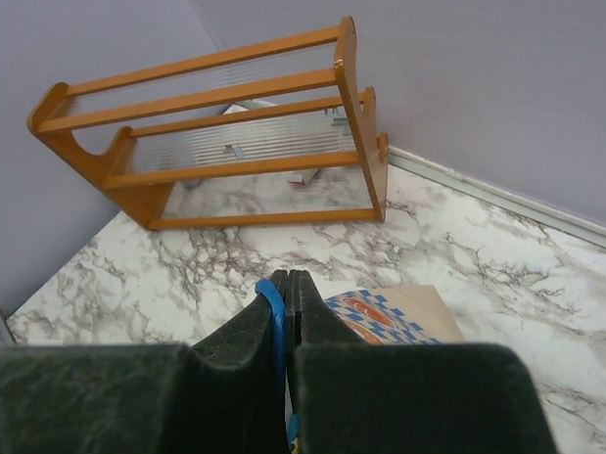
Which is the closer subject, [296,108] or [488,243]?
[488,243]

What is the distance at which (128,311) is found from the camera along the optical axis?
2.335 feet

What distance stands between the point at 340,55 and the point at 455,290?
13.93 inches

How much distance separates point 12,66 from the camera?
664 millimetres

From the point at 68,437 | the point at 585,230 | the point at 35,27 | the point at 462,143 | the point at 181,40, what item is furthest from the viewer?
the point at 181,40

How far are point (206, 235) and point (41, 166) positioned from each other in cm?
35.6

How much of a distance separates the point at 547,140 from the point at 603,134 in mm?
64

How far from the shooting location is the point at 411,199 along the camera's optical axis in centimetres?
65.7

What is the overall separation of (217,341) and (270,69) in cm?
48.2

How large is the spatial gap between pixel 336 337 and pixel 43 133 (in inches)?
25.97

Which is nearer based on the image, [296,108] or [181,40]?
[296,108]

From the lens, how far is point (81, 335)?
28.21 inches

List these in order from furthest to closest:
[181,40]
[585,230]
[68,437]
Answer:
[181,40] > [585,230] > [68,437]

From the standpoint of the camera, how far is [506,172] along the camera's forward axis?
0.59 meters

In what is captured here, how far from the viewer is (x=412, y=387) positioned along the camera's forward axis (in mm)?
31

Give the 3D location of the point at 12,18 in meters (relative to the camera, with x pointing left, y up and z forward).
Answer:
(0.482, 0.346, 0.638)

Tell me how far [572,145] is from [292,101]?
1.480ft

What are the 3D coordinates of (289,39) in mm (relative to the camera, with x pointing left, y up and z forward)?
(18, 244, 499)

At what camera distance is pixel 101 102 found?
60.7 cm

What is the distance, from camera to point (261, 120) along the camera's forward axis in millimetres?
661

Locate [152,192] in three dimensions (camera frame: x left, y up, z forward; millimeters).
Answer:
(315, 73, 806)

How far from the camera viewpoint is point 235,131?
66.7cm

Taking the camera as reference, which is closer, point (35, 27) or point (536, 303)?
point (536, 303)
